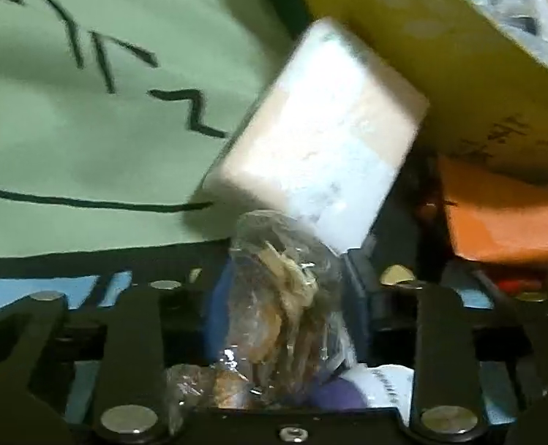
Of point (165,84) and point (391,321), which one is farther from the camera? point (165,84)
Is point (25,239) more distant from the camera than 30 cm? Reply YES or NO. NO
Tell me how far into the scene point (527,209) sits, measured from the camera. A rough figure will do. about 23 cm
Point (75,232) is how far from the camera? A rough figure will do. about 18 cm
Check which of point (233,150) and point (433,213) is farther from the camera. point (433,213)
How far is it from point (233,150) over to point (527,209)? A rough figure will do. about 14 cm
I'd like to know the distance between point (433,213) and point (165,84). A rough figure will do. about 12 cm
